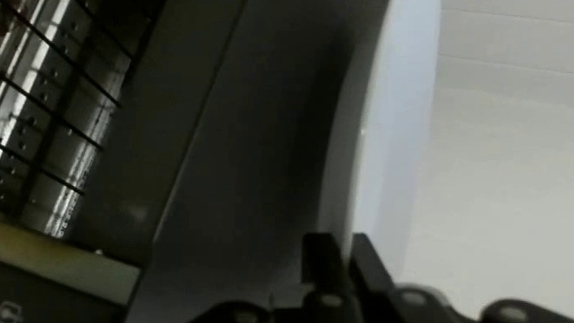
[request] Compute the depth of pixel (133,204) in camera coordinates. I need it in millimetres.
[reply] about 141 millimetres
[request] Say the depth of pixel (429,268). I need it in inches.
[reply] about 37 inches
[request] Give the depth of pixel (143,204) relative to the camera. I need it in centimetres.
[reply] about 14 centimetres
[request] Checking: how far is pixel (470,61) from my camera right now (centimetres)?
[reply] about 108 centimetres
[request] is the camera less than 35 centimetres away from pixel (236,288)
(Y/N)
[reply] Y
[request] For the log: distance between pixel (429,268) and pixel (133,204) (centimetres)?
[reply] about 84 centimetres
